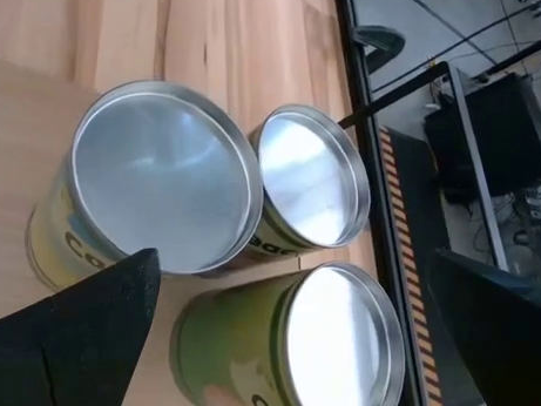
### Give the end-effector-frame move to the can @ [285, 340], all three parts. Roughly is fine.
left by 0 cm; down by 4 cm; forward by 1 cm

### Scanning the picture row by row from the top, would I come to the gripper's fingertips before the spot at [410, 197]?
no

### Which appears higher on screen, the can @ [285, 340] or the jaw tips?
the jaw tips

